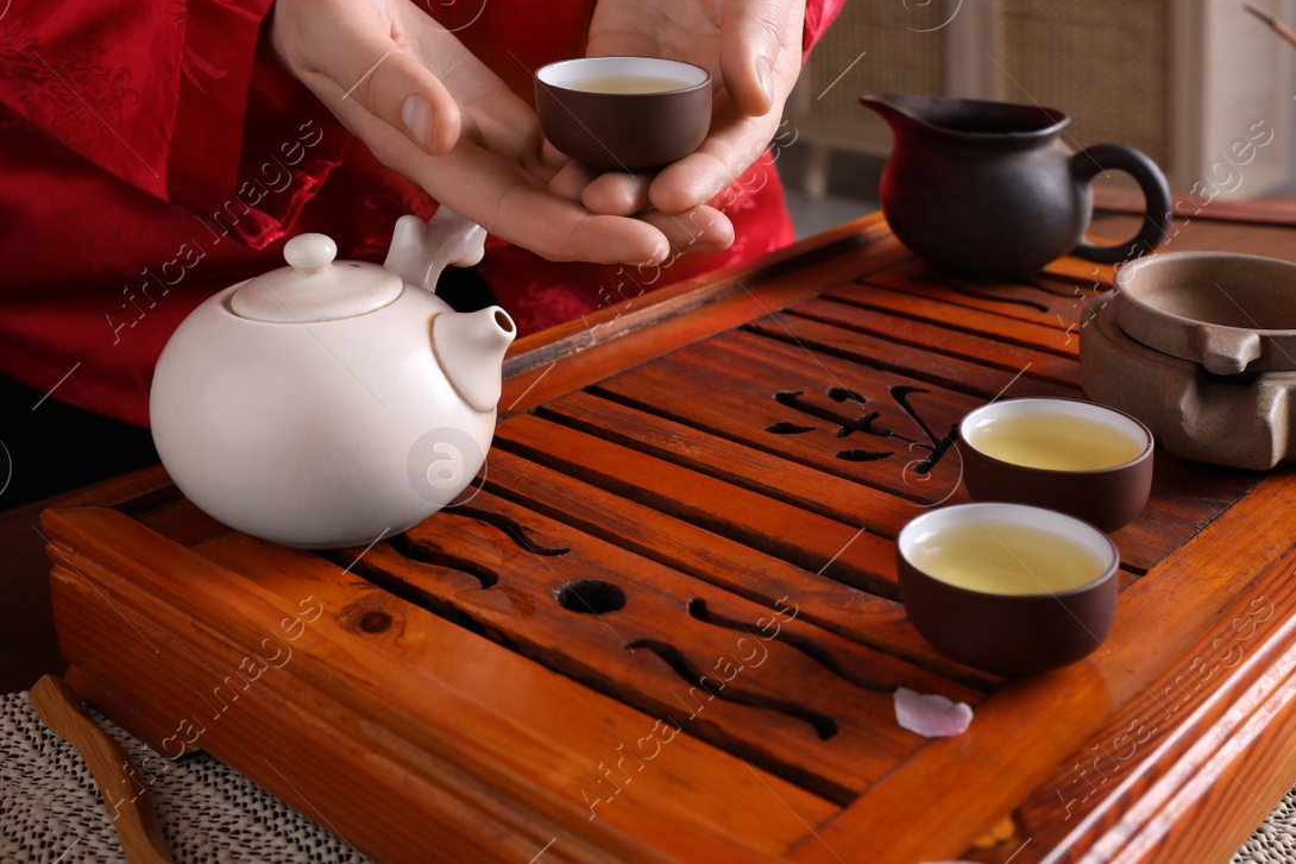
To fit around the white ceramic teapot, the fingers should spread 5 inches.
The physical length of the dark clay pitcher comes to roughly 5 inches.
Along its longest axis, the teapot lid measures 2 inches.
